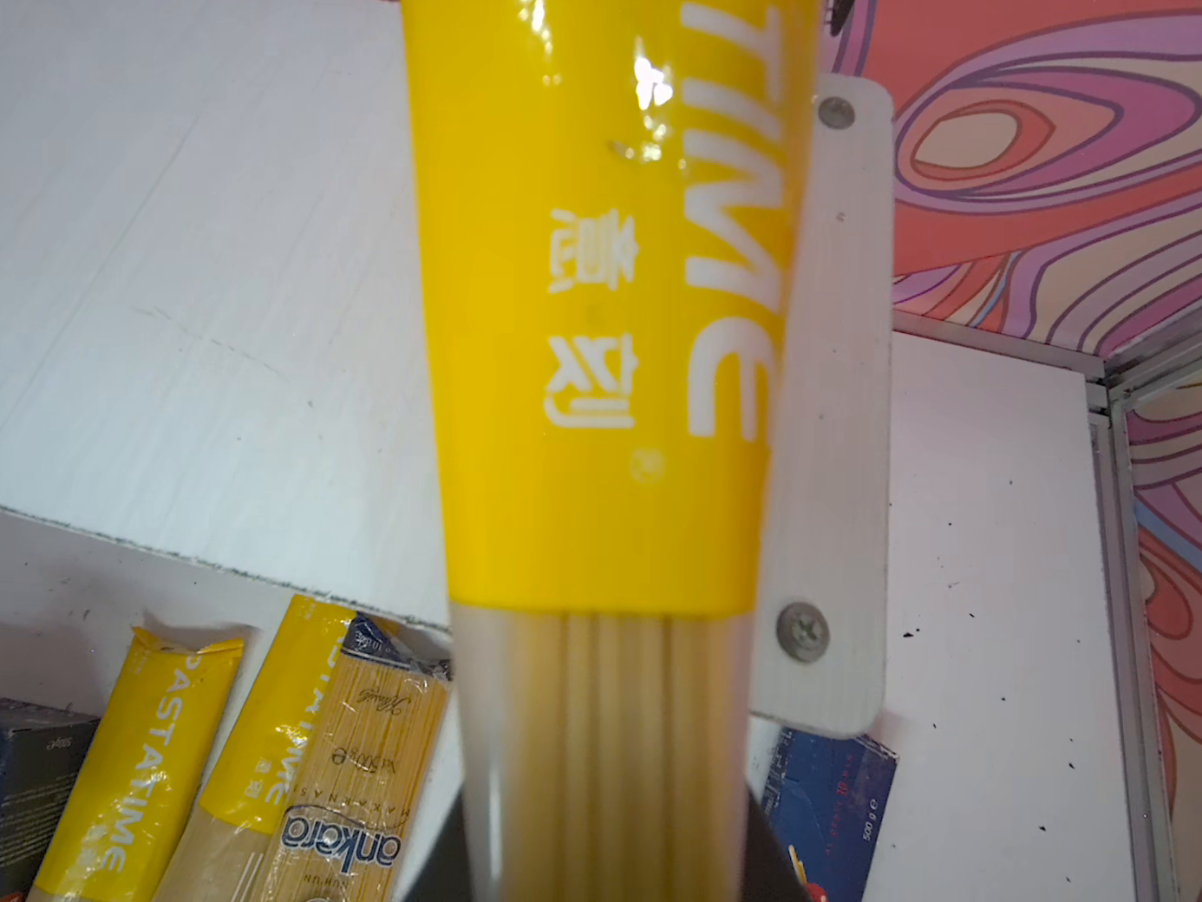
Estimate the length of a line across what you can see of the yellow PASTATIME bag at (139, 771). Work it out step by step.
Actual size ≈ 8.0 cm
Endpoints: (88, 751), (195, 794)
Size in the image = √((195 − 88)² + (794 − 751)²) = 115 px
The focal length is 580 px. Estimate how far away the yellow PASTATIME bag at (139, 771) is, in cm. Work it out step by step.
Distance = focal length × actual size ÷ size in the image = 580 × 8.0 ÷ 115 = 40.3 cm
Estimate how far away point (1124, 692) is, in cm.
45.9
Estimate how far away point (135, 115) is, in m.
0.205
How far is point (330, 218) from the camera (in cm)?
18.8
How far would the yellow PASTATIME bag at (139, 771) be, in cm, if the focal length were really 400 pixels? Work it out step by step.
Distance = focal length × actual size ÷ size in the image = 400 × 8.0 ÷ 115 = 27.8 cm
